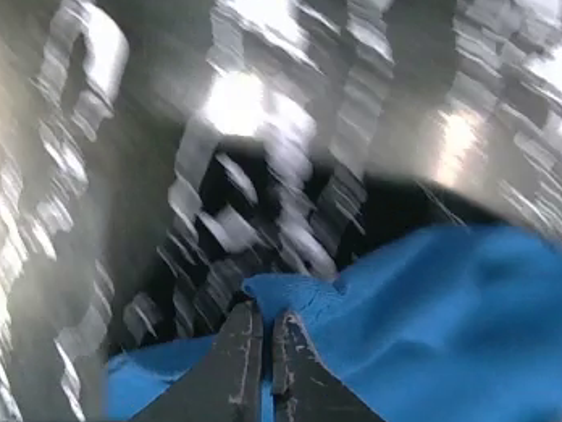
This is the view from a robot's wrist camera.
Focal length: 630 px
> Which of point (75,193) and point (538,199) is the camera farther from?
That would be point (538,199).
> How far off is point (381,159) from whoever took this picture?
It's 9.9 inches away.
> What's the length of the vector from point (551,55) to point (381,159)?
Just about 3.1 inches.
> So how far away from us is point (70,264) in this picture?
The depth is 9.2 inches.
> Tell me which of point (551,55) and point (78,36) is more distant from the lens.
Point (551,55), it's more distant.
> Kindly provide the distance between point (75,193) and point (70,264).
Roughly 1.1 inches.
> Give me the range from the camera to point (365,46).
9.2 inches, roughly.
